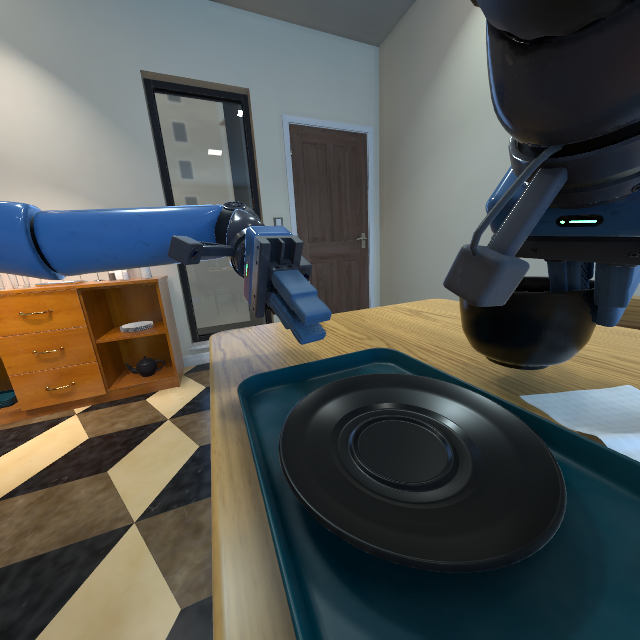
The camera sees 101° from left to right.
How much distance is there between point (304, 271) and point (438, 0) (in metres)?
2.744

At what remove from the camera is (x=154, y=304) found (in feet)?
6.877

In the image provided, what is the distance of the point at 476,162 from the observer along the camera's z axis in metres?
1.722

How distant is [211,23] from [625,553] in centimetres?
302.4

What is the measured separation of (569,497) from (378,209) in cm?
291.0

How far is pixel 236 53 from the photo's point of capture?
1.989 meters

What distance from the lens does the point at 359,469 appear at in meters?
0.157

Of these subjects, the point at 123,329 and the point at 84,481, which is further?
the point at 123,329

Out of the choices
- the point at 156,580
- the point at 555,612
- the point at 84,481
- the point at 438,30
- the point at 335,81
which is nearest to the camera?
the point at 555,612

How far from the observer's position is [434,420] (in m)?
0.197

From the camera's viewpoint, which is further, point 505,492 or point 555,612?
point 505,492

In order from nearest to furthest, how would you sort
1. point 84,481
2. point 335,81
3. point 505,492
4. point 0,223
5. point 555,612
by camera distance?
1. point 555,612
2. point 505,492
3. point 0,223
4. point 84,481
5. point 335,81

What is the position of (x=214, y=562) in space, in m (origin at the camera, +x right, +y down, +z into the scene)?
(-0.050, 0.114, 0.123)

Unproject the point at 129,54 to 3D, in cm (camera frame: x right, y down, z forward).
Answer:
(-129.0, -179.8, 176.3)

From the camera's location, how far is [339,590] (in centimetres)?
10.7

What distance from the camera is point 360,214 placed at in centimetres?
265.7

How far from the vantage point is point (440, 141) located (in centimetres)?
194.6

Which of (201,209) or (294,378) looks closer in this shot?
(294,378)

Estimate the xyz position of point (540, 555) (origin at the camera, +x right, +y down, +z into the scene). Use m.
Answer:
(0.097, 0.103, 0.114)

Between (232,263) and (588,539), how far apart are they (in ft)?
1.202

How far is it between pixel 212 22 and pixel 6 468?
302.6 cm

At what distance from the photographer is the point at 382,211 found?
2685 mm

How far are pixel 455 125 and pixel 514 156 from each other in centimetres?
227.7
